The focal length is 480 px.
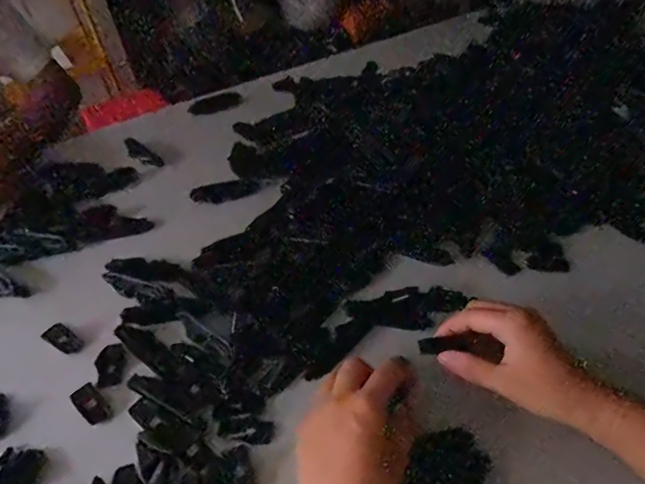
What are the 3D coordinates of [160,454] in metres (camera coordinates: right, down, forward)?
(-0.121, 0.159, 0.367)

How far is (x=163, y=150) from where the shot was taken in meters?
0.660

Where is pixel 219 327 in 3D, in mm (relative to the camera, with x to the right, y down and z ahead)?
(-92, 78, 441)

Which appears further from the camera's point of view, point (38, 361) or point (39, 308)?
point (39, 308)

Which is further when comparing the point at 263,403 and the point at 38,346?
the point at 38,346

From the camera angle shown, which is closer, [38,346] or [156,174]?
[38,346]

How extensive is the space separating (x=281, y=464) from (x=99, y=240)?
13.00 inches

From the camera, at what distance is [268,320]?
439mm

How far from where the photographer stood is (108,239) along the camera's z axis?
0.548m

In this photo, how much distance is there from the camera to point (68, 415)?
0.402 m

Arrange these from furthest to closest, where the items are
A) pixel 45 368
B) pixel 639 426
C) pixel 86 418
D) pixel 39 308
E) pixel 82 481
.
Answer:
pixel 39 308 > pixel 45 368 > pixel 86 418 > pixel 82 481 > pixel 639 426

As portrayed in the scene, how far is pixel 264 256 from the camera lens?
491 mm

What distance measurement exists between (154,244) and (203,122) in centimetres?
23.0

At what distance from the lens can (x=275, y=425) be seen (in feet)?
1.251

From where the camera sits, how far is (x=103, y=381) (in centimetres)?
42.2

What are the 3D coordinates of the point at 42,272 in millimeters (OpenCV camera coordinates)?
(-292, 31, 521)

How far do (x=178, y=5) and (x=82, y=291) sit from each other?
0.407 meters

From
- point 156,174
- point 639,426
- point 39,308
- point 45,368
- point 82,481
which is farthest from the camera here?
point 156,174

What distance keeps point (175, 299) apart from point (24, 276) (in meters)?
0.176

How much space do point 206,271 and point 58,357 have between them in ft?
0.484

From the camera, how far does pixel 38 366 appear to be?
1.448ft

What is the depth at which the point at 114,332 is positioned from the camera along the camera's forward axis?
0.455 meters

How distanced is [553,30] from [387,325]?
0.269 metres
